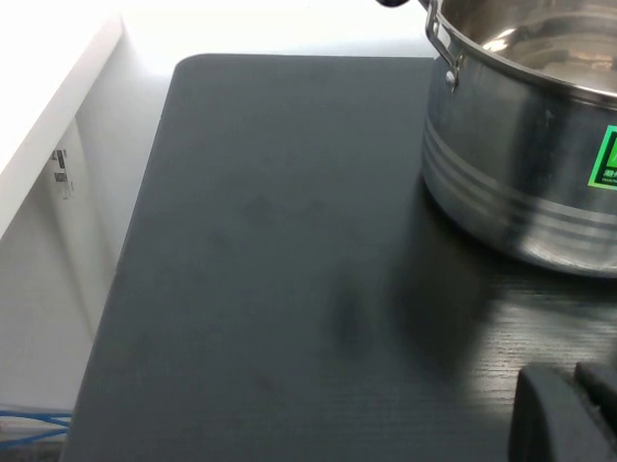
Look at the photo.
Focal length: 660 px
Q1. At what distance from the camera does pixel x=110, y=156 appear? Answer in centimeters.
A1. 80.6 centimeters

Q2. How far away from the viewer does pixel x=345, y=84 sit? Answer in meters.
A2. 0.625 meters

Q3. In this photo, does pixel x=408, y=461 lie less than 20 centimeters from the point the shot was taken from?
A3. no

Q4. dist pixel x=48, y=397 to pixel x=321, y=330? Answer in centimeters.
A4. 79.6 centimeters

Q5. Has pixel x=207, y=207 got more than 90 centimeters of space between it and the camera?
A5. no

